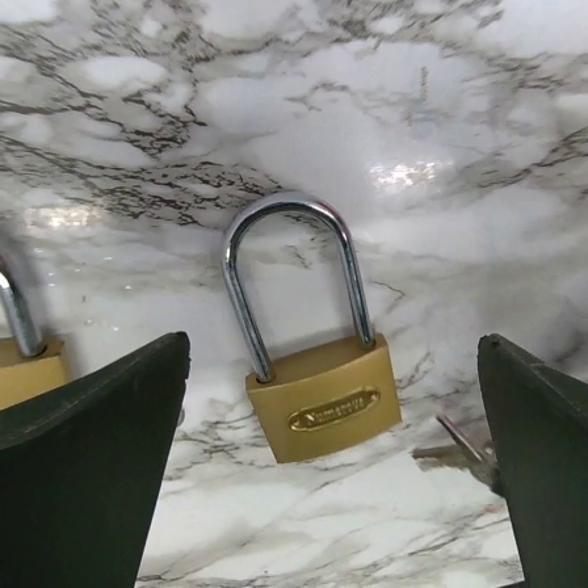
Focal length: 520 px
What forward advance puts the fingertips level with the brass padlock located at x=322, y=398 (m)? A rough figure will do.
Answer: 0.01 m
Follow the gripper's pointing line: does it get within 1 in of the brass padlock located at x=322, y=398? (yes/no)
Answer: no
